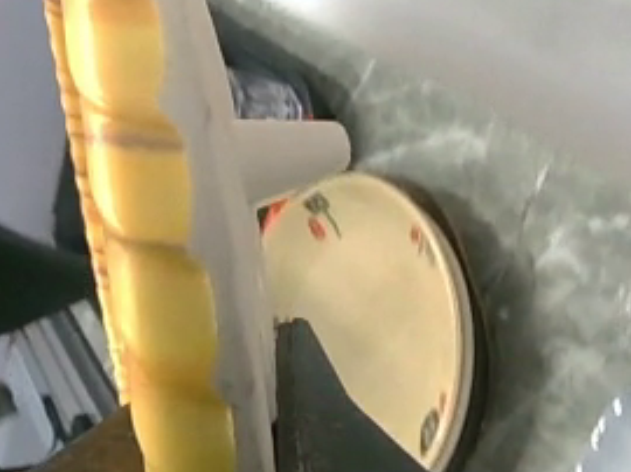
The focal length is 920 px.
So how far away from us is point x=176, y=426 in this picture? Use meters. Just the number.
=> 0.064
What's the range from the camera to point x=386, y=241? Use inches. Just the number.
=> 15.8
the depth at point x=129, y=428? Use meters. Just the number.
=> 0.095
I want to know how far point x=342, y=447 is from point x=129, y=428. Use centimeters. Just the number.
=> 2.2
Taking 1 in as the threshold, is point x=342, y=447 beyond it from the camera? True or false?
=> true
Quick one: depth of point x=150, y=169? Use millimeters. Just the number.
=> 61
